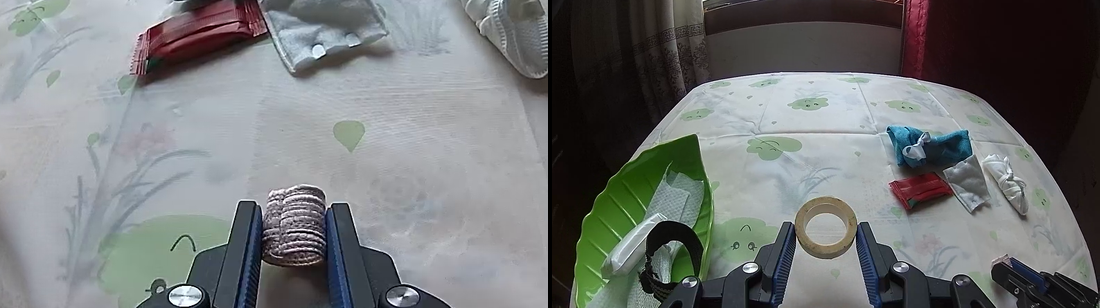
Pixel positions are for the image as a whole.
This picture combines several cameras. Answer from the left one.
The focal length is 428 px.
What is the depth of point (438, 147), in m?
0.139
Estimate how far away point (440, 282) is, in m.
0.109
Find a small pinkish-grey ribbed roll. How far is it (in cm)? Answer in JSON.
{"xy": [294, 234], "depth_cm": 11.4}
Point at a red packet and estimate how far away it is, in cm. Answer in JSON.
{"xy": [196, 40], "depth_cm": 19.7}
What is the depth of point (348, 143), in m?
0.149
